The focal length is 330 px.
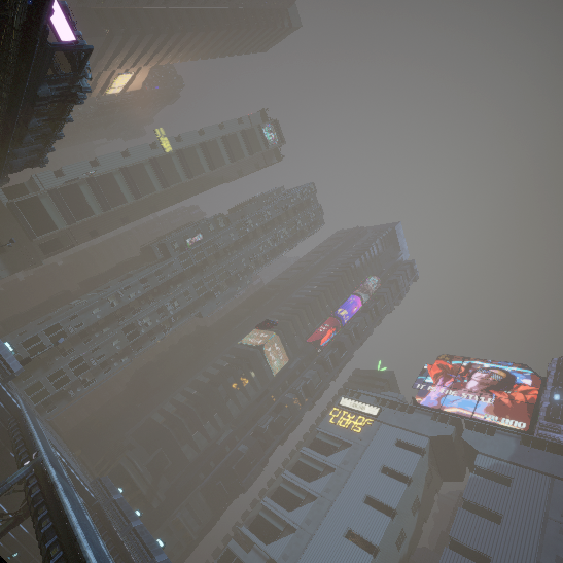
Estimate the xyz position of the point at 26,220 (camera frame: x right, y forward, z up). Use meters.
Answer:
(-37.18, 46.49, 8.77)

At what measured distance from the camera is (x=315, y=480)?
59.5m

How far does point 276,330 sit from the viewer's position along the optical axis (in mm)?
79590

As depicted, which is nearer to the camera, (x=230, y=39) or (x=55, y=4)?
(x=55, y=4)

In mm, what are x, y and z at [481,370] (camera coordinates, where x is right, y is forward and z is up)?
(40696, 68863, -18259)

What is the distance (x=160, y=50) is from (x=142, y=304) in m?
50.1

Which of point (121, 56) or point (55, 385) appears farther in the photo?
point (121, 56)

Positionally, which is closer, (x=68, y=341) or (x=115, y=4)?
(x=68, y=341)

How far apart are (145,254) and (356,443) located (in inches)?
2230

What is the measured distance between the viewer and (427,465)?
191 ft

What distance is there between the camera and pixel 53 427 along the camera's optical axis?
51.8 metres

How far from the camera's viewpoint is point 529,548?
40822mm

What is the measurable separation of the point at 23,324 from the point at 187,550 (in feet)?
164

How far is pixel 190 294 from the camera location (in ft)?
203

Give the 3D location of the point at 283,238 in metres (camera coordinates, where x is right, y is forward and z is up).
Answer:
(0.30, 79.57, 10.24)

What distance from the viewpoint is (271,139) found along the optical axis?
80.9 metres

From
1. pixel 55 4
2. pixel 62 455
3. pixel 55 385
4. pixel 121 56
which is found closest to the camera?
pixel 55 4

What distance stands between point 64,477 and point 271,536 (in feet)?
138

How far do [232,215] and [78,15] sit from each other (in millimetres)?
40373

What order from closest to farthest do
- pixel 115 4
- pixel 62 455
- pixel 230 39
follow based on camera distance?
pixel 62 455
pixel 115 4
pixel 230 39

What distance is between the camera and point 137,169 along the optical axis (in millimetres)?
58184

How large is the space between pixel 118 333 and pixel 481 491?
59.9 m

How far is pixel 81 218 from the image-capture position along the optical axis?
51.7 meters
